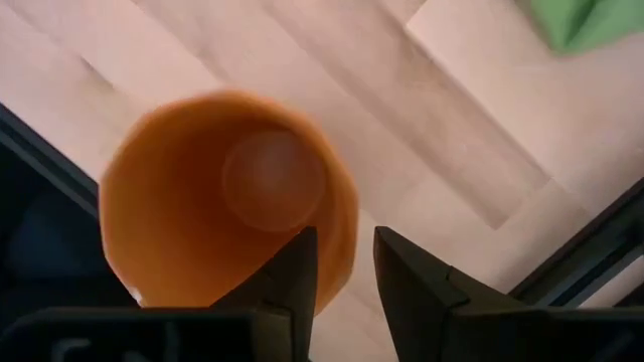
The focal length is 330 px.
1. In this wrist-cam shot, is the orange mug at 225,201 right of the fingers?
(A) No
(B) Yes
A
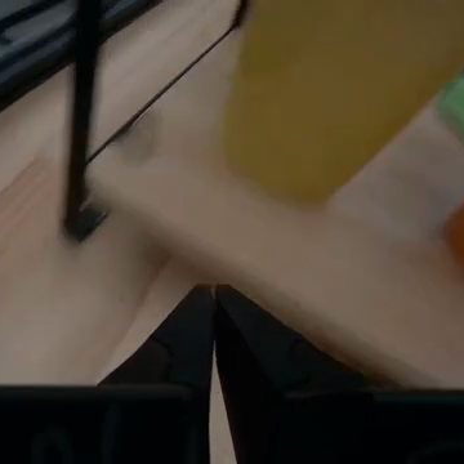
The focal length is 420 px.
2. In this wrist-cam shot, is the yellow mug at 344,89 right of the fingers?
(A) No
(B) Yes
B
